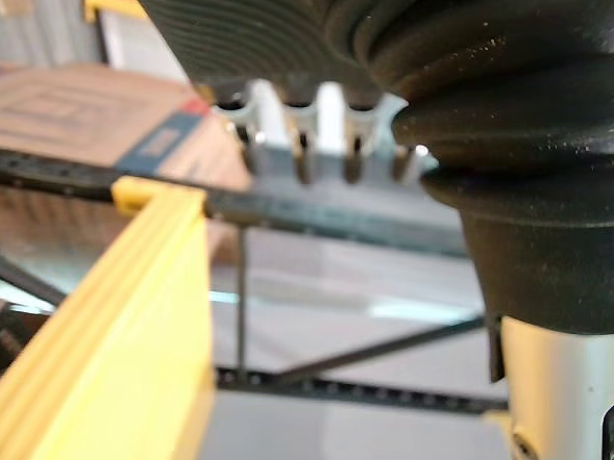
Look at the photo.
> Need depth of the spot at pixel <588, 59> from the camera. Reply in plain English.
Its depth is about 4.8cm.
> Could you check which is nearer to the camera, the spot at pixel <90, 435> or the spot at pixel <149, 198>? Reply in plain English.
The spot at pixel <90, 435> is nearer.
> Distance of the spot at pixel <169, 224> from the lens? Reply in plain English.
Estimated at 34.1cm.
> I want to know how far the spot at pixel <460, 62> is from the camera. Reply in plain English.
The depth is 5.6cm.
